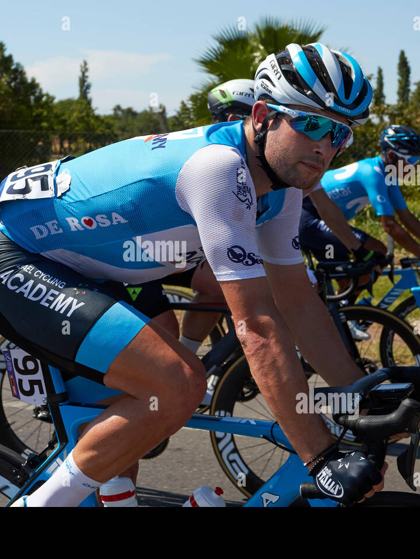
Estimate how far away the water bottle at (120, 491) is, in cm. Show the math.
Opposite edges: (99, 492), (136, 492)
True size ≈ 12.7 cm
Size in pixels = 136 − 99 = 37 px
Focal length ≈ 780 px
Distance from the camera = focal length × true size / size in pixels = 780 × 12.7 / 37 = 267.7 cm
